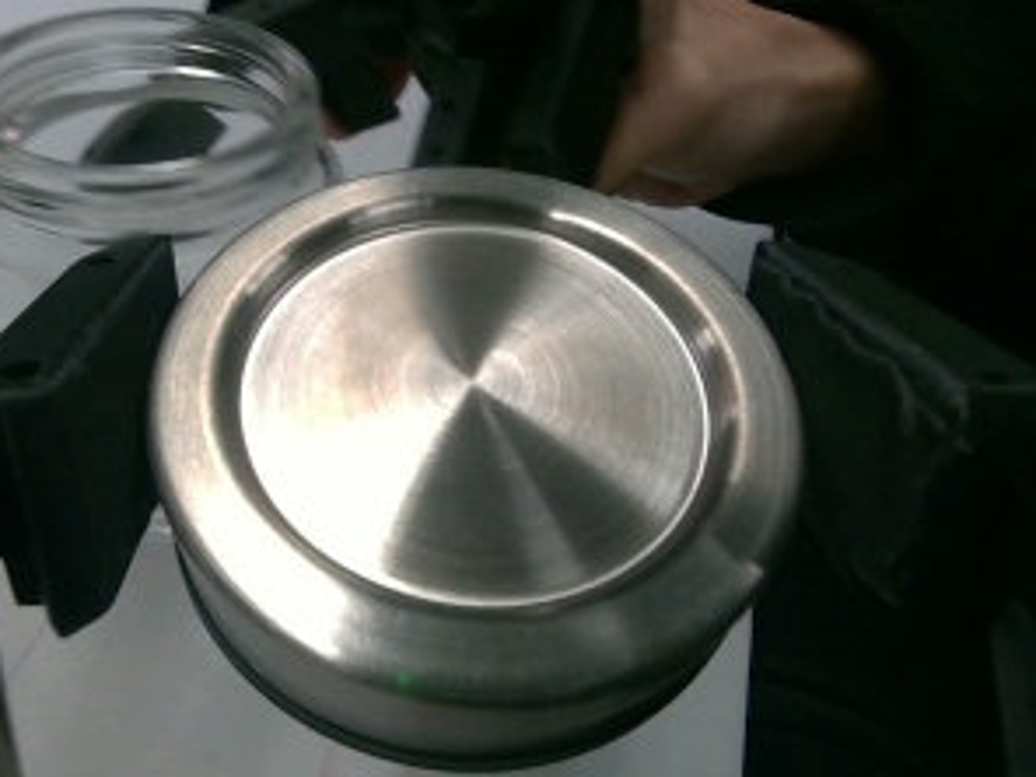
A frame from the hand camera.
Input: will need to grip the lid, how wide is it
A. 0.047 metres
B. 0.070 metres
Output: B.
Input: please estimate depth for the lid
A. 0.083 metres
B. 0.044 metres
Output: A.
